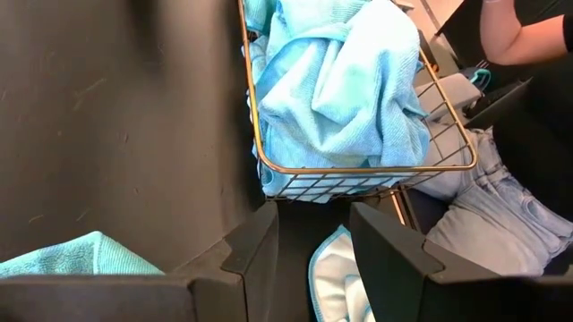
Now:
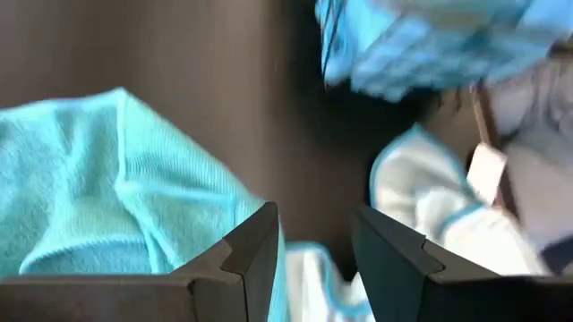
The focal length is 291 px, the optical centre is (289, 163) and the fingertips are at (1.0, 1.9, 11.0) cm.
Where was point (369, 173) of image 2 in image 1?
[309, 268]
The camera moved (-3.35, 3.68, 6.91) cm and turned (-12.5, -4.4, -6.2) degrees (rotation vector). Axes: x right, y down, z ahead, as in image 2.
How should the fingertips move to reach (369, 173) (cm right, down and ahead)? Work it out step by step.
In image 1: (309, 268)
Lens distortion: small
With the camera's turn undone = (309, 268) rotated by (12.5, 4.4, 6.2) degrees = (322, 204)
Disparity in x = 322 − 369 = -47 px
Pixels from centre = 322 − 289 = 33 px
Depth = (focal length × move right − pixels from centre × move ahead) / disparity = (291 × (-3.35) − 33 × 6.91) / (-47) = (-974.85 − 228.03) / (-47) = -1202.88 / (-47) = 25.6 cm
Right of the camera = (x − centre x) × depth / focal length = (369 − 289) × 25.6 / 291 = 7.0 cm
Down from the camera = (y − centre y) × depth / focal length = (173 − 163) × 25.6 / 291 = 0.9 cm
Offset = (right, down, depth) − fingertips = (7.0, 0.9, 25.6) − (1.0, 1.9, 11.0) = (6.0, -1.0, 14.6) cm
If I closed now, would that point be between the fingertips? no
